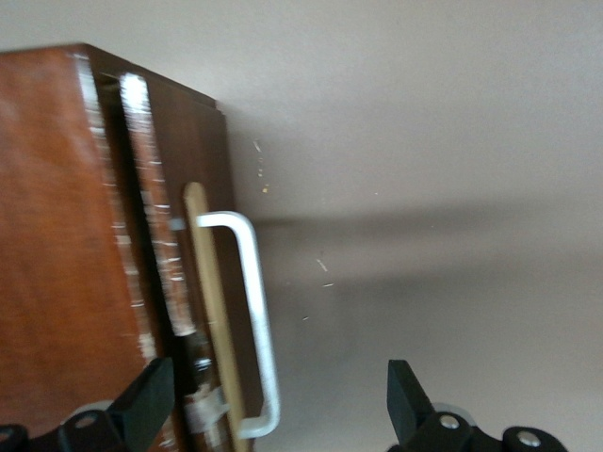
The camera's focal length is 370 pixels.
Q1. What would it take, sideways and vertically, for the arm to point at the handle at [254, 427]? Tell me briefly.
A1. Move 0.024 metres left and 0.081 metres down to align with the handle at [254, 427].

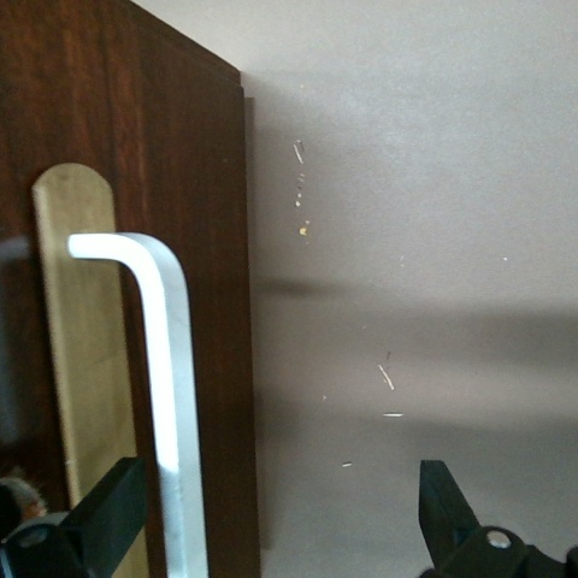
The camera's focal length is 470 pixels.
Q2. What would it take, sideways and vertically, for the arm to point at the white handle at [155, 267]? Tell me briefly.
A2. Move 0.034 metres left and 0.072 metres up to align with the white handle at [155, 267].

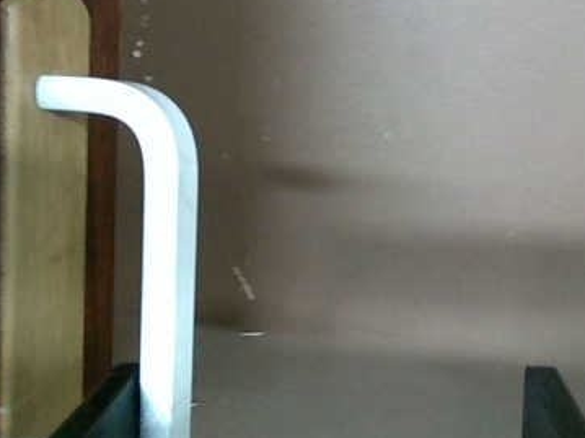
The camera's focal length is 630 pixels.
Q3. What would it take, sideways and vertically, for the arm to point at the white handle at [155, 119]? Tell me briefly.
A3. Move 0.039 metres left and 0.069 metres up to align with the white handle at [155, 119].

